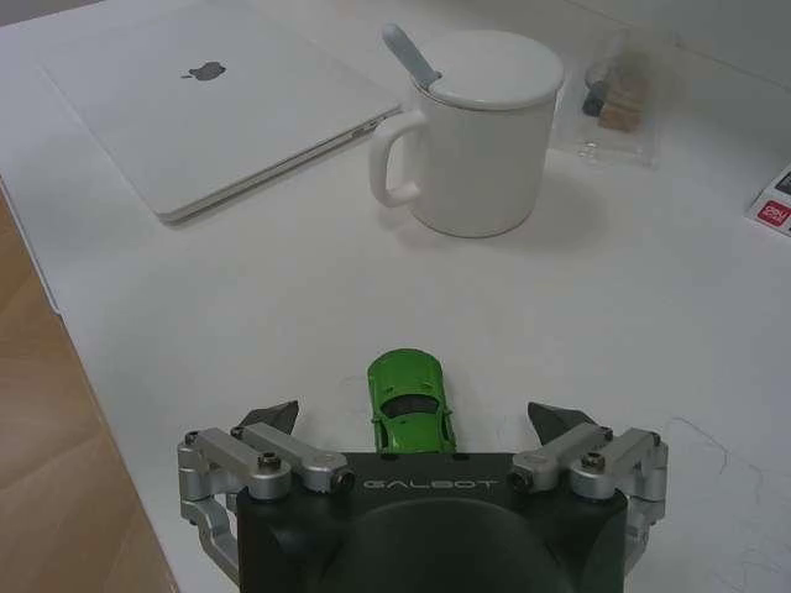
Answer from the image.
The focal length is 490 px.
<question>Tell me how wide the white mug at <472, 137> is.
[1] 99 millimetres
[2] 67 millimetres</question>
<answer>[1] 99 millimetres</answer>
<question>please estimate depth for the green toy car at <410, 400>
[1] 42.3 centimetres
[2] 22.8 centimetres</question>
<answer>[2] 22.8 centimetres</answer>
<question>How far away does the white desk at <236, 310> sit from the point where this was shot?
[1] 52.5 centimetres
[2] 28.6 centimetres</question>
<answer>[2] 28.6 centimetres</answer>
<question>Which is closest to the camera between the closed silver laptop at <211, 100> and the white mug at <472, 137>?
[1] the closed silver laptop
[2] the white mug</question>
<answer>[2] the white mug</answer>
